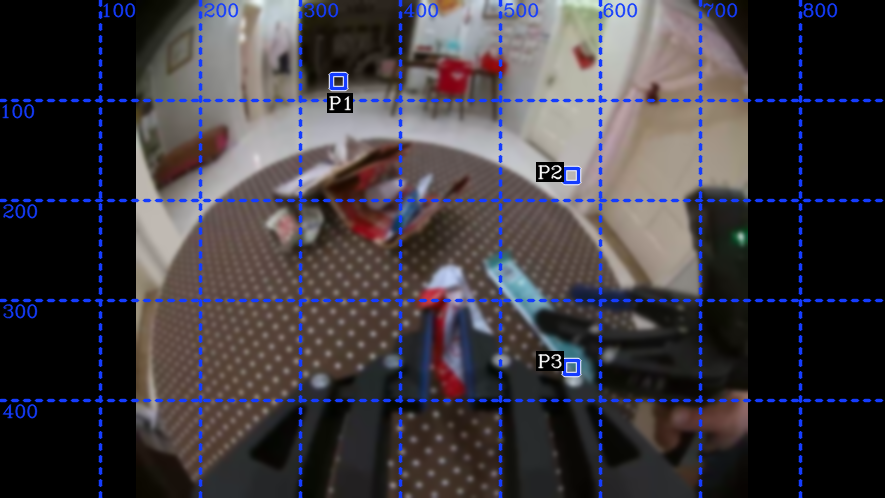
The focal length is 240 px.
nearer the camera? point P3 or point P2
point P3
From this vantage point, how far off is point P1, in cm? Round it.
372 centimetres
